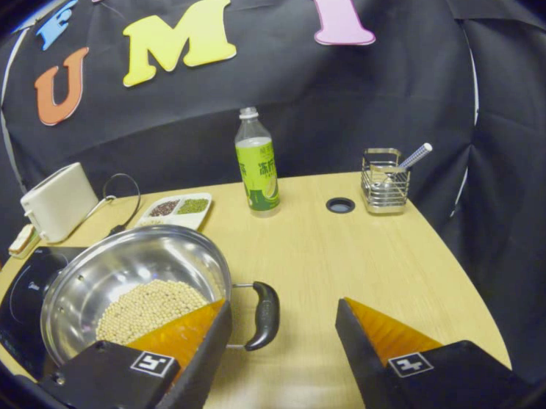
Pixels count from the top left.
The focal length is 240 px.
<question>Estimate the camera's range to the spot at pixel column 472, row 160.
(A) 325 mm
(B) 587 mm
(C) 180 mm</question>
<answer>(B) 587 mm</answer>
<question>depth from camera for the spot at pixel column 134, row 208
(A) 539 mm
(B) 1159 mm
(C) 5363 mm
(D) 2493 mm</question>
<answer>(A) 539 mm</answer>
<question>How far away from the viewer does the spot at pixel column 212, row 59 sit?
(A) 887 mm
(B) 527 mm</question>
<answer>(B) 527 mm</answer>
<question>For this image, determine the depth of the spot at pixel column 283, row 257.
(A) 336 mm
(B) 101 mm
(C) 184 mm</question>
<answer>(A) 336 mm</answer>
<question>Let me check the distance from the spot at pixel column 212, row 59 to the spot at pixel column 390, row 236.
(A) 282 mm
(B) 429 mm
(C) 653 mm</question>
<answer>(C) 653 mm</answer>
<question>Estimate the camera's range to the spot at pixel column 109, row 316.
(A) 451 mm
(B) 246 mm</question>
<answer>(B) 246 mm</answer>
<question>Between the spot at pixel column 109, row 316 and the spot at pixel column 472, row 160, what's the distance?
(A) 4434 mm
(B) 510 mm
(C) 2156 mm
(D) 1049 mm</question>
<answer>(D) 1049 mm</answer>
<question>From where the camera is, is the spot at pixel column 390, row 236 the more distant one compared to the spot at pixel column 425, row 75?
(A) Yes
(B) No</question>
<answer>(B) No</answer>
